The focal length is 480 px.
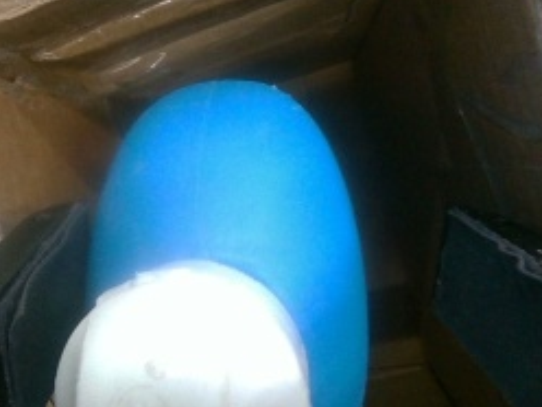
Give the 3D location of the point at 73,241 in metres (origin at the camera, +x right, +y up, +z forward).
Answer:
(-0.035, -0.007, 0.080)

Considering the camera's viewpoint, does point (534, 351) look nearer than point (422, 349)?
Yes

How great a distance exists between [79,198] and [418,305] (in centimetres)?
17.2

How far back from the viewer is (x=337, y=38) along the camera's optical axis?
0.589ft

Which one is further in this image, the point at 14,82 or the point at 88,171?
the point at 88,171

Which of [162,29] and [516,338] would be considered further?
[162,29]

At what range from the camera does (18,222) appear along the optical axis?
8.2cm

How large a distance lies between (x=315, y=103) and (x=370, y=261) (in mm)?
83

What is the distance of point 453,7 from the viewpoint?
10.2cm

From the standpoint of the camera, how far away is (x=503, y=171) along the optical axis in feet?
0.29

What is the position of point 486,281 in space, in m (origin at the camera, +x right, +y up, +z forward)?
(0.035, -0.013, 0.082)

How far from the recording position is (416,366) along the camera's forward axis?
243 millimetres

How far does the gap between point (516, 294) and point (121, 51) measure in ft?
0.35

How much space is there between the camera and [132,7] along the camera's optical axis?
0.10 m

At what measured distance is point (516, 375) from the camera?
0.08 metres

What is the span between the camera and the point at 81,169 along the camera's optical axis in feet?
0.40

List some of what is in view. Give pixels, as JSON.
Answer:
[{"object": "blue bottle", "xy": [234, 252]}]

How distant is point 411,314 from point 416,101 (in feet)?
0.43
